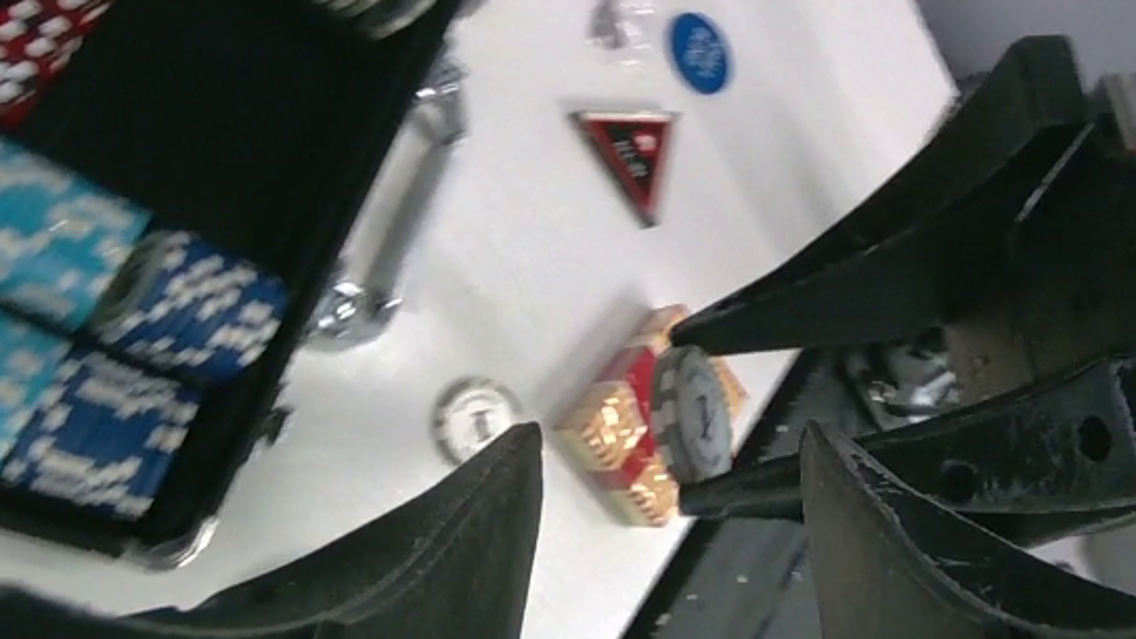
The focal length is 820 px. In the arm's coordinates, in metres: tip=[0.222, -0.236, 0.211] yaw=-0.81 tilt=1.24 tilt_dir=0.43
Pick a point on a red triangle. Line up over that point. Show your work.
Red triangle: at (631, 141)
Spot straight below the gripper: (293, 481)
Offset right in the picture ≈ 0.148 m
Offset up in the picture ≈ 0.178 m
Picture right, in the arm's axes = (cos(yaw), sin(yaw)) = (cos(-0.81), sin(-0.81)) = (0.689, -0.724)
Picture up, in the arm's axes = (-sin(yaw), cos(yaw)) = (0.724, 0.689)
Move = offset right × picture right + offset up × picture up = 0.148 × (0.689, -0.724) + 0.178 × (0.724, 0.689) = (0.231, 0.015) m
Goal = tip + move = (0.222, -0.236) + (0.231, 0.015) = (0.453, -0.221) m
Distance to move = √(0.231² + 0.015²) = 0.231 m
Lined up before moving (within 0.02 m)? 0.231 ≥ 0.02, so no
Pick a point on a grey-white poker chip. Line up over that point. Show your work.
Grey-white poker chip: at (692, 409)
Spot straight below the gripper: (293, 481)
Offset right in the picture ≈ 0.044 m
Offset up in the picture ≈ 0.012 m
Picture right, in the arm's axes = (cos(yaw), sin(yaw)) = (cos(-0.81), sin(-0.81)) = (0.689, -0.724)
Picture up, in the arm's axes = (-sin(yaw), cos(yaw)) = (0.724, 0.689)
Move = offset right × picture right + offset up × picture up = 0.044 × (0.689, -0.724) + 0.012 × (0.724, 0.689) = (0.039, -0.024) m
Goal = tip + move = (0.222, -0.236) + (0.039, -0.024) = (0.261, -0.260) m
Distance to move = √(0.039² + (-0.024)²) = 0.046 m
Lined up before moving (within 0.02 m)? 0.046 ≥ 0.02, so no
